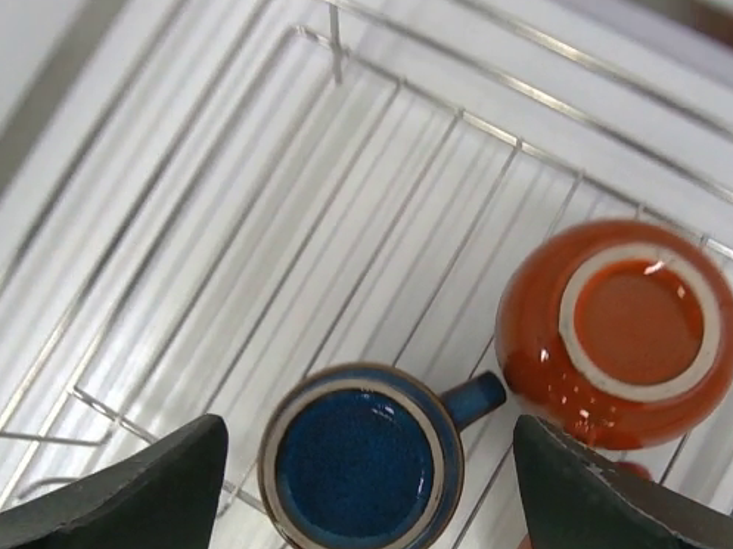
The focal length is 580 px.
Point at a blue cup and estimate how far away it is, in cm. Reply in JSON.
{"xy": [362, 458], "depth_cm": 16.0}
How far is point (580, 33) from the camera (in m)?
0.28
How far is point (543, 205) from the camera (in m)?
0.27
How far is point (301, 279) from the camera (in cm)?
27.5
